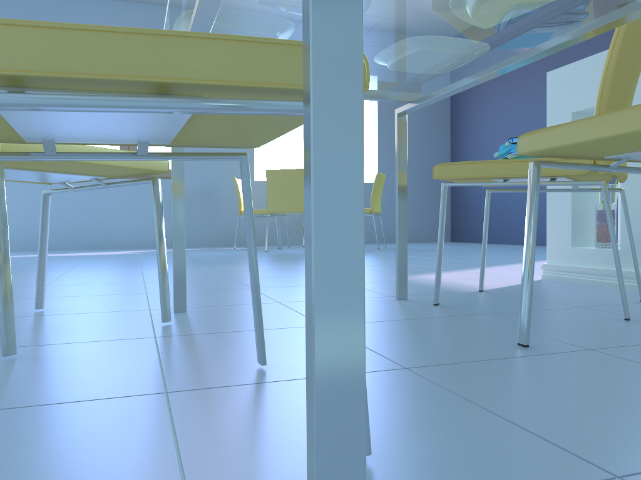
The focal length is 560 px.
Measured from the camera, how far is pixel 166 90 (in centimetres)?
47

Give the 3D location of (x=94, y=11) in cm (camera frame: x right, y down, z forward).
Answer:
(-224, -227, 551)

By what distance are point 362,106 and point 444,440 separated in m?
0.38

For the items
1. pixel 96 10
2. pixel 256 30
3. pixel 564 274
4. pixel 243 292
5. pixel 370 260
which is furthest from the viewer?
pixel 96 10

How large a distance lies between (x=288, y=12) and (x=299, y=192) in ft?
12.3

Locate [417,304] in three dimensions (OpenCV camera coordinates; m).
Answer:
(0.27, 0.18, 1.53)

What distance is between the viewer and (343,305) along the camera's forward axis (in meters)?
0.31

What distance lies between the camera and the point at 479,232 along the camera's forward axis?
6.30 meters

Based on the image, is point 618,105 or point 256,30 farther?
point 618,105

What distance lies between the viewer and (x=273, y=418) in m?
0.63

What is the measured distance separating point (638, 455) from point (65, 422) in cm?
59

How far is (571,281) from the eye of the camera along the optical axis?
6.62 feet

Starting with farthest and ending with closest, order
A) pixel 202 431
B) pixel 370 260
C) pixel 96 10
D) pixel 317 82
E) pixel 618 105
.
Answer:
pixel 96 10
pixel 370 260
pixel 618 105
pixel 202 431
pixel 317 82

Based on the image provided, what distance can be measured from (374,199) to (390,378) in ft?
14.3

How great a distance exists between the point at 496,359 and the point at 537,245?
4854mm

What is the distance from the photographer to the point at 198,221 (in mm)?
5880

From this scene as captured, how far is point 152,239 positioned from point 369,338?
5017 mm

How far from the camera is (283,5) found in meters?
0.90

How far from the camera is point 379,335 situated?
1.10 m

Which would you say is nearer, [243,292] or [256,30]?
[256,30]

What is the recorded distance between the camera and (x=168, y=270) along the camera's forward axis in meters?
2.80

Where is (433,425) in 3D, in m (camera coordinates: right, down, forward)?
(0.12, 0.20, 0.60)

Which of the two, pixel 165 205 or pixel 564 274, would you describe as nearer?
pixel 564 274
